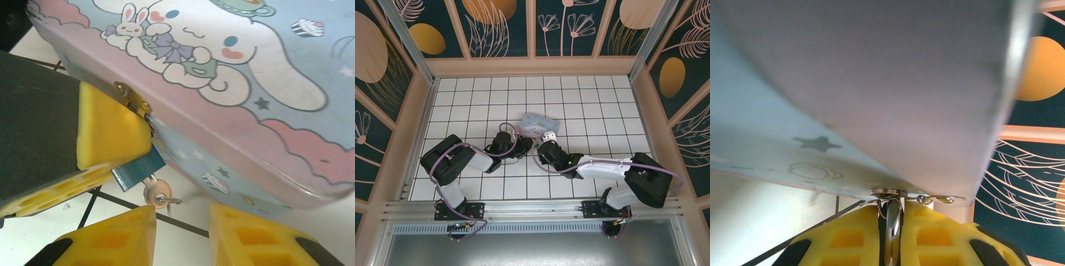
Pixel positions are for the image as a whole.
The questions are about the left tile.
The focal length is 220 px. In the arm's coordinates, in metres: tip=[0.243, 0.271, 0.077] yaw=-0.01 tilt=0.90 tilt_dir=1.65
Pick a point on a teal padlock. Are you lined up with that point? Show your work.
Teal padlock: pixel (137, 168)
Going straight down, the gripper lands at: (192, 224)
Gap right in the image ≈ -0.020 m
Gap up in the image ≈ 0.021 m
Image right, in the arm's axes = (cos(yaw), sin(yaw)) = (cos(-0.01), sin(-0.01)) = (1.000, -0.010)
Image up, in the arm's axes = (-sin(yaw), cos(yaw)) = (0.010, 1.000)
Move = gap right * image right + gap up * image up = -0.020 * (1.000, -0.010) + 0.021 * (0.010, 1.000) = (-0.020, 0.021) m
Goal = tip + move = (0.243, 0.271) + (-0.020, 0.021) = (0.223, 0.292) m
Length of the move = sqrt((-0.020)^2 + 0.021^2) = 0.029 m
Lined up (within 0.02 m)? 0.029 >= 0.02, so no
